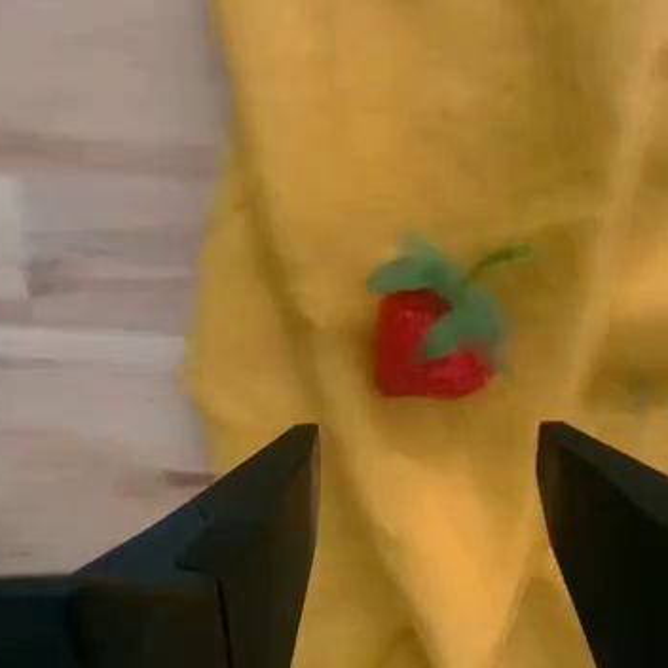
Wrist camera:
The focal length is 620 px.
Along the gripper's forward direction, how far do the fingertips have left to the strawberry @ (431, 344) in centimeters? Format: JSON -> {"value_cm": 3}
